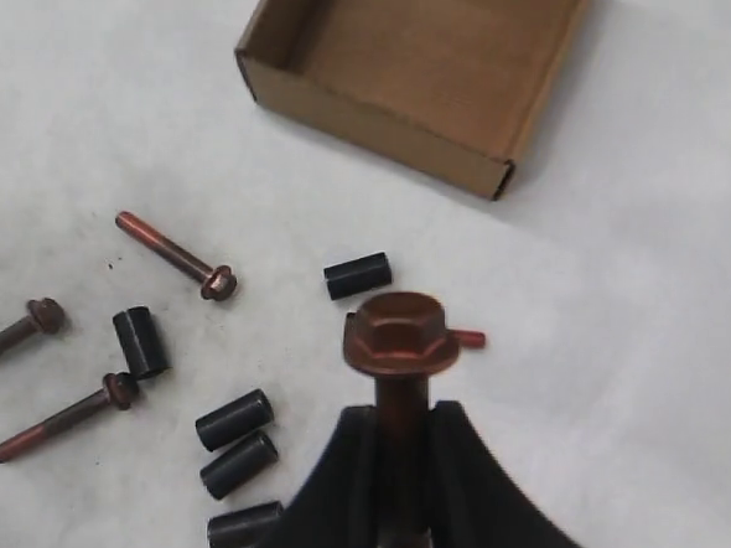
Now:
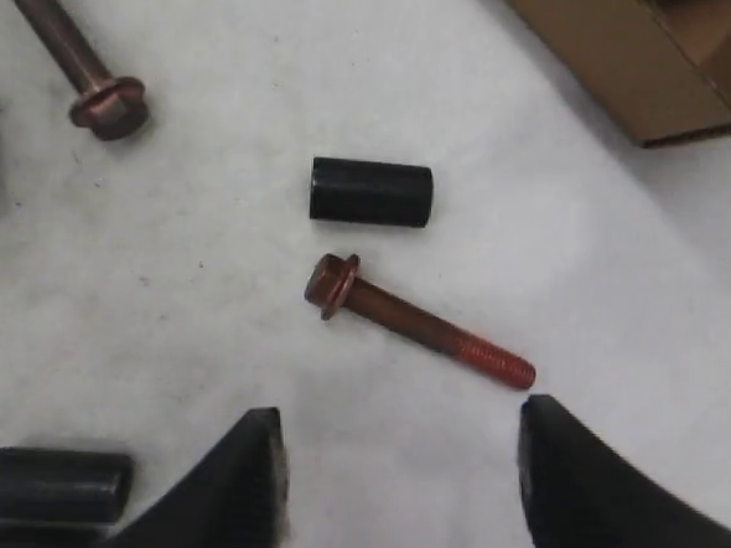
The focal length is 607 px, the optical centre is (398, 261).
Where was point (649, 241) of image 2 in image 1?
[564, 260]
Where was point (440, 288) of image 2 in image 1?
hidden
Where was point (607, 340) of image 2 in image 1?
[558, 334]
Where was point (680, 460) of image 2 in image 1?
[640, 407]
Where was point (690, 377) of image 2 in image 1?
[625, 345]
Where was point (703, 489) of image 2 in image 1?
[664, 424]
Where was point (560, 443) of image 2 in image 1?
on the gripper
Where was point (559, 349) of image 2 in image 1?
[526, 349]
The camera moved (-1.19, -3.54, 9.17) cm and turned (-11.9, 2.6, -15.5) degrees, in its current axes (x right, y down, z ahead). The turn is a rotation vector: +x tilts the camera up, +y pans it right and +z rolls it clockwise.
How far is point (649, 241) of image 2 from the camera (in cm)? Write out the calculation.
Match in image 1: (564, 260)
Lens distortion: small
Corrected for the turn = (564, 260) rotated by (11.9, -2.6, 15.5) degrees = (548, 176)
Disparity in x = 548 - 649 = -101 px
Pixels from centre = 548 - 398 = 150 px
Depth = (focal length × move right - pixels from centre × move ahead) / disparity = (607 × (-1.19) - 150 × 9.17) / (-101) = (-722.33 - 1375.5) / (-101) = -2097.83 / (-101) = 20.8 cm
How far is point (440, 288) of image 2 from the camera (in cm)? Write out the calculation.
Match in image 1: hidden, so can't triangulate
Estimated depth ≈ 20.5 cm
